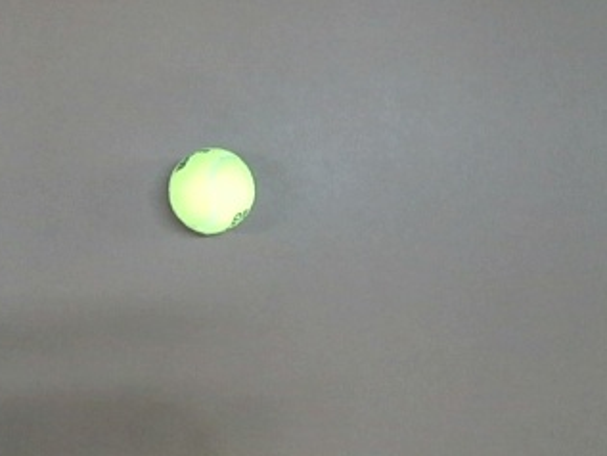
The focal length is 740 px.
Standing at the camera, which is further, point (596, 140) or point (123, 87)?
point (596, 140)

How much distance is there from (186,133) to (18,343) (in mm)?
223

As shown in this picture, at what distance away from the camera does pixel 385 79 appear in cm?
63.2

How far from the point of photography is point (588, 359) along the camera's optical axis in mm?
657

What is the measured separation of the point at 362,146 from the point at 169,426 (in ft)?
0.927

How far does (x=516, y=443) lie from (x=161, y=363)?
0.306m

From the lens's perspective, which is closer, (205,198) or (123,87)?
(205,198)

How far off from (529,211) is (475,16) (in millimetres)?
171

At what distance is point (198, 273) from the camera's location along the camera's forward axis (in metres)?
0.610

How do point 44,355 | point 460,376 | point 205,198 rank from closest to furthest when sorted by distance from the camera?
1. point 205,198
2. point 44,355
3. point 460,376

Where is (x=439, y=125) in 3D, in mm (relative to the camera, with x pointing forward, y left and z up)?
(638, -113, 87)

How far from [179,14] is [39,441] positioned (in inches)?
14.65

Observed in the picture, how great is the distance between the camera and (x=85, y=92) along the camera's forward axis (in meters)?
0.596

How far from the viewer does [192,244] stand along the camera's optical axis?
0.609m

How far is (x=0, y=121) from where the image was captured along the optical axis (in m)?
0.586

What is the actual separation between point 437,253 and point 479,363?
99 mm

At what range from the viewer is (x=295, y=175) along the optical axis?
0.621 meters

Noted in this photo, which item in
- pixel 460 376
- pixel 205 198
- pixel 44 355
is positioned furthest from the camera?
pixel 460 376

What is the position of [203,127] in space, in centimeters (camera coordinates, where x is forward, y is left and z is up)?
(61.0, 8.3, 8.4)

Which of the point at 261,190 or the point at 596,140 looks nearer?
the point at 261,190

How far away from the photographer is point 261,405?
0.618m

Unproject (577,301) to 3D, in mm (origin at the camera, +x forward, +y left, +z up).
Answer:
(656, -229, -62)

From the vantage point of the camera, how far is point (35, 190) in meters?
0.590
